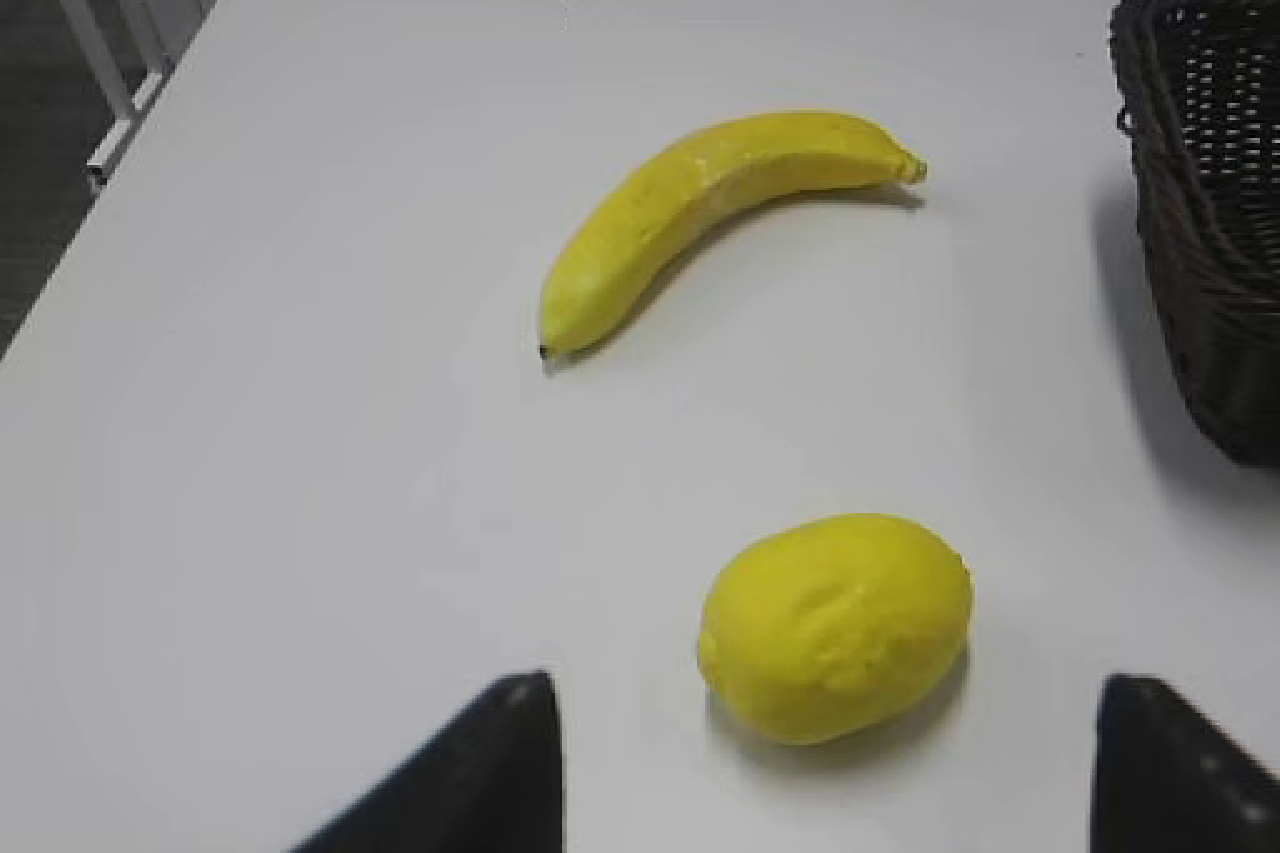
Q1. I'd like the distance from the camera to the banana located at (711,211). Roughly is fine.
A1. approx. 50 centimeters

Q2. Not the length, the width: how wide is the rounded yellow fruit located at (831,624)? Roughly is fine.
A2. approx. 8 centimeters

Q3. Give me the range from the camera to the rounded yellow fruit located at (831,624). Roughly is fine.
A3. approx. 33 centimeters

